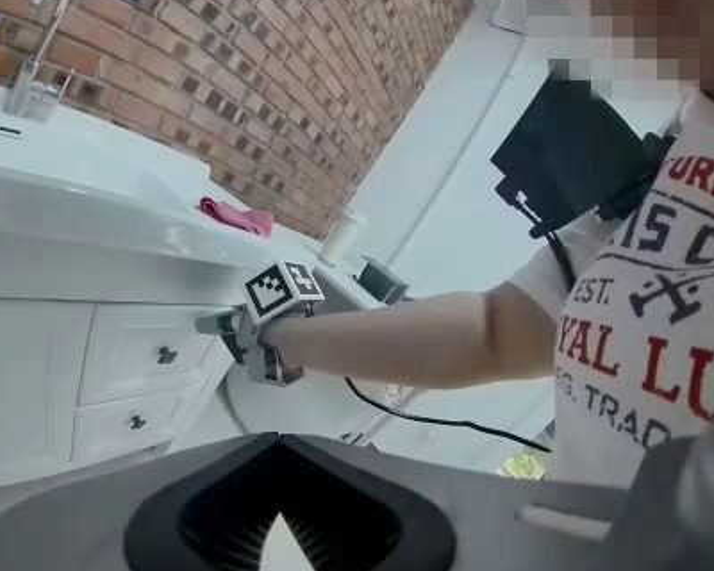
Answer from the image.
Looking at the spot at (170, 215) and the spot at (422, 156), the one further back is the spot at (422, 156).
A straight line from the spot at (116, 416) to the spot at (170, 215) would be 0.4 metres long.
The depth of the spot at (491, 145) is 1.4 metres.
